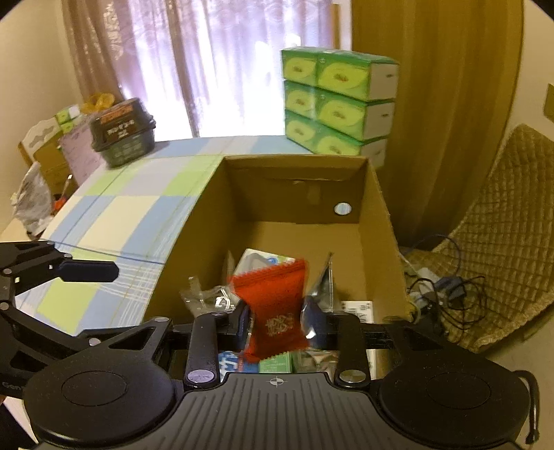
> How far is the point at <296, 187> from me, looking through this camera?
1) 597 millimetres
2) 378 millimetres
2
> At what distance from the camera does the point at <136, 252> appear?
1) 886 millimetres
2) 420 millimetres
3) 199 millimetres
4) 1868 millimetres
2
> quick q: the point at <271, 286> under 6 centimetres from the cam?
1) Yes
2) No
2
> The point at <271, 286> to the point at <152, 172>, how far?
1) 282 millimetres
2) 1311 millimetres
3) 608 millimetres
3
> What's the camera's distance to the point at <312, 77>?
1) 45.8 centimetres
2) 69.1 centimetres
1
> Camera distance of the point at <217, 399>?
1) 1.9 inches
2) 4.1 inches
1
